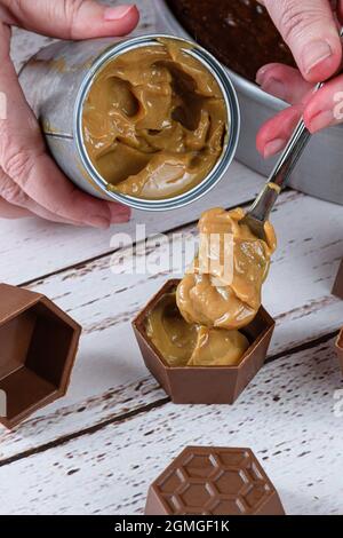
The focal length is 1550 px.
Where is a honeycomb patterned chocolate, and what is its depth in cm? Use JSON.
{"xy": [214, 485], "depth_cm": 63.3}
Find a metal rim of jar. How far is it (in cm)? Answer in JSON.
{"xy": [229, 139], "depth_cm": 70.1}
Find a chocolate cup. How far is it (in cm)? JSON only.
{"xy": [207, 376], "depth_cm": 67.7}
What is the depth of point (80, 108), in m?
0.673
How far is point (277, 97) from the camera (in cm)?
75.5
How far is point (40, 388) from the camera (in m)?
0.697
